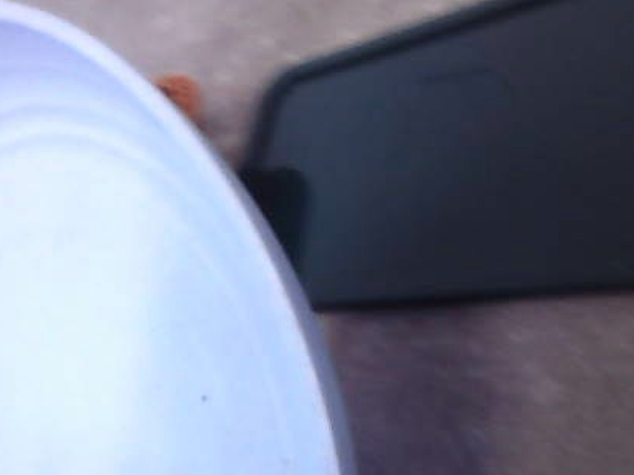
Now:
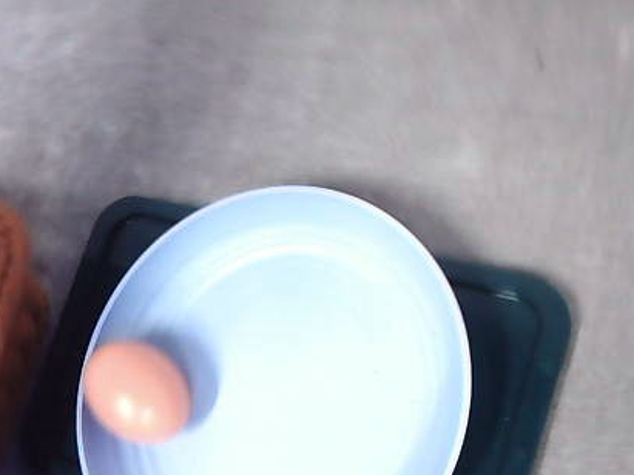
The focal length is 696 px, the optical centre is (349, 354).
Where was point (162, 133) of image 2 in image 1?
[303, 18]
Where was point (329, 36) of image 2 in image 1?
out of view
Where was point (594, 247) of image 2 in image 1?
out of view
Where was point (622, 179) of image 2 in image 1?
out of view
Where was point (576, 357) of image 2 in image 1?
out of view
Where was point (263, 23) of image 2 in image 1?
out of view
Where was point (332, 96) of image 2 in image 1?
out of view
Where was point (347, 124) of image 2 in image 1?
out of view
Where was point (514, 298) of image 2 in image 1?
out of view
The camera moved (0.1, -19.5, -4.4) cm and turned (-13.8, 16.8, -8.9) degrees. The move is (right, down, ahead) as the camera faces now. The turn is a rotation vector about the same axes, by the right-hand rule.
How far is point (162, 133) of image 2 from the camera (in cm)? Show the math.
Match in image 1: (303, 18)
Lens distortion: small
Corrected for the turn = (303, 18) rotated by (13.8, -16.8, 8.9) degrees = (142, -274)
Disparity in y = -274 - 133 = -407 px
Pixels from centre = -274 - 354 = -628 px
Depth = (focal length * move down - pixels from centre * move ahead) / disparity = (696 * (-19.5) - (-628) * (-4.4)) / (-407) = (-13572 - 2763.2) / (-407) = -16335.2 / (-407) = 40.1 cm
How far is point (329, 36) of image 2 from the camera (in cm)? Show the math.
Match in image 1: out of view, so can't triangulate
Depth ≈ 38.2 cm
